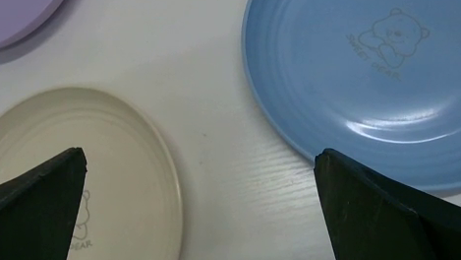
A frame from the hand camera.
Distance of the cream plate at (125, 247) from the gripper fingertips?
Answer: 15.4 cm, roughly.
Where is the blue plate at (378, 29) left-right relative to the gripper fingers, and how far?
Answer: 12.2 cm to the right, more or less.
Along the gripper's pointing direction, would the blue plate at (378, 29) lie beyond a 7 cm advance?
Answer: Yes.
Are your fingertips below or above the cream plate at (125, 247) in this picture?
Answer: In the picture, the fingertips are above the cream plate at (125, 247).
